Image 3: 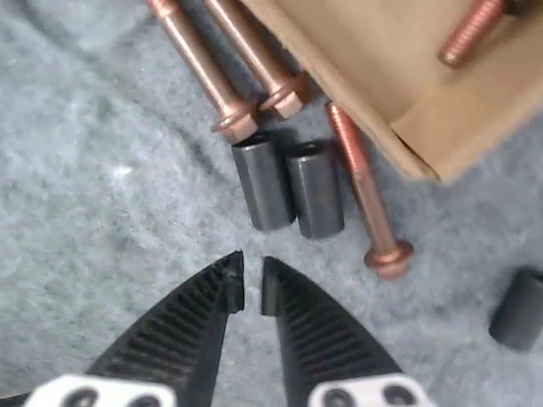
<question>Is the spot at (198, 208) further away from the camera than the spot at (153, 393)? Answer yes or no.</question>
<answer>yes</answer>
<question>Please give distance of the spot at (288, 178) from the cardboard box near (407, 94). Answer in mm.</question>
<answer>55 mm</answer>
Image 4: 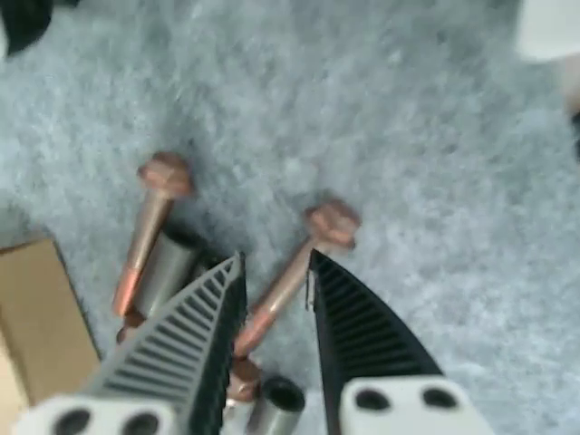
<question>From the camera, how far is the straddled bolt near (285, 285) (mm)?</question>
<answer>153 mm</answer>
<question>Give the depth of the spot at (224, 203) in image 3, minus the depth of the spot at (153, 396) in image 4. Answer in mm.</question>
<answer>81 mm</answer>
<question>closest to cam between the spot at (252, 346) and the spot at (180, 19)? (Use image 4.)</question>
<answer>the spot at (180, 19)</answer>
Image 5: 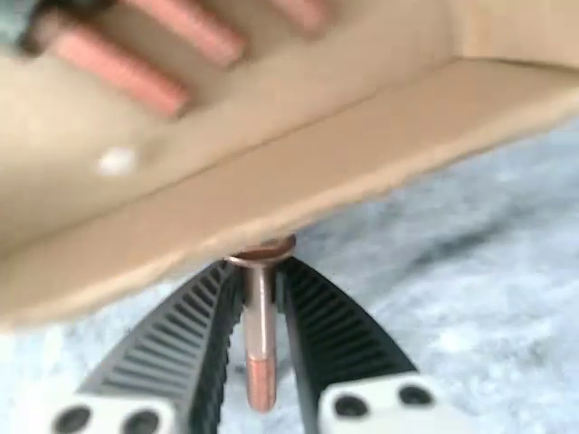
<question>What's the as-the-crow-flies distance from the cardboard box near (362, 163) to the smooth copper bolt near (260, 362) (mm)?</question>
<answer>81 mm</answer>
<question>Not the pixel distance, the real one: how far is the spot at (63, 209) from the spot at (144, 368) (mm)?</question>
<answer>52 mm</answer>
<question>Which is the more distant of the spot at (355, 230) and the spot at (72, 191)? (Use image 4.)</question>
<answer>the spot at (72, 191)</answer>
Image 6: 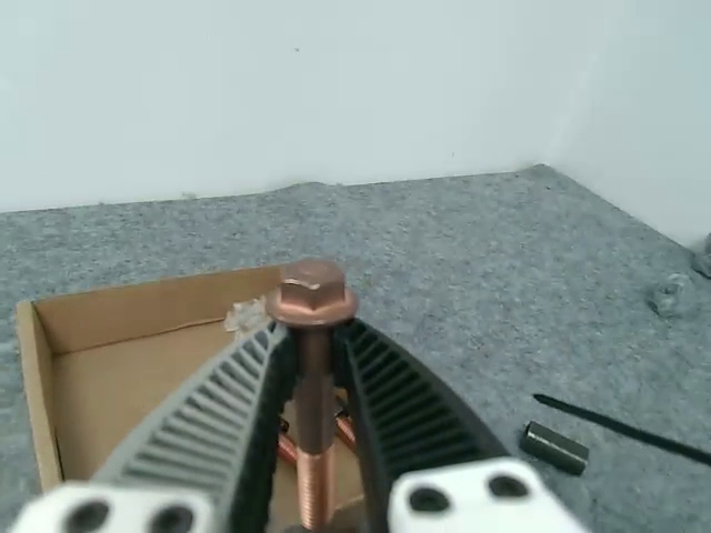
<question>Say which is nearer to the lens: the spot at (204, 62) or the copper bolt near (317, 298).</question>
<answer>the copper bolt near (317, 298)</answer>
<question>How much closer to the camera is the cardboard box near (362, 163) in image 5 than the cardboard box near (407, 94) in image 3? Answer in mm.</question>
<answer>71 mm</answer>
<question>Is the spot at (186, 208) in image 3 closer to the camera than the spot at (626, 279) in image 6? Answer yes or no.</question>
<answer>yes</answer>
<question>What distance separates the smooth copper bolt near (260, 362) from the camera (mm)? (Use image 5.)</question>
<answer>129 mm</answer>
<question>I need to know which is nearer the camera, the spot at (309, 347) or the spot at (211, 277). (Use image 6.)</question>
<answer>the spot at (309, 347)</answer>
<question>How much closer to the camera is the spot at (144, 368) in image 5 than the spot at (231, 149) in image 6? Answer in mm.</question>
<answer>359 mm</answer>
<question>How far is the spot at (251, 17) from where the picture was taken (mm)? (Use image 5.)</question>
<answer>89 mm</answer>
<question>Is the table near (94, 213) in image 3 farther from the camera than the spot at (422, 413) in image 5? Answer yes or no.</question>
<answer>yes</answer>
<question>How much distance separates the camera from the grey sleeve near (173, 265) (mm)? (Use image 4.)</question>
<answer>151 mm</answer>
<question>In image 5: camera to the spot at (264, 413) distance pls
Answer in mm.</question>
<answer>146 mm</answer>
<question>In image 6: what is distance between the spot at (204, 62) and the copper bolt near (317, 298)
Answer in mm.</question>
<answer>337 mm</answer>
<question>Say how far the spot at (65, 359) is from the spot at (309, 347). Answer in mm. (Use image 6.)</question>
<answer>213 mm</answer>
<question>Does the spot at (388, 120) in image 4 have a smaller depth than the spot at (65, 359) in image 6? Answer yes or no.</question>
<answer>yes</answer>
